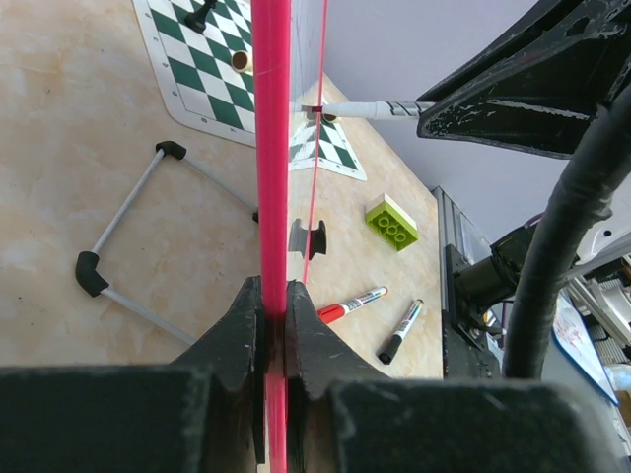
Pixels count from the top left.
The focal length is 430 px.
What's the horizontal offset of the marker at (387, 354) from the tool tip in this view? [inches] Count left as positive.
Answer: -4.1
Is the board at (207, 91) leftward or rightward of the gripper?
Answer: left
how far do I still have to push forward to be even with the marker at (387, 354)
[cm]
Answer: 8.9
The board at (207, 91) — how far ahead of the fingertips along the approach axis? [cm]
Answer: 31.3
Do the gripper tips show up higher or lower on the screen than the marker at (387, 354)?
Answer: higher
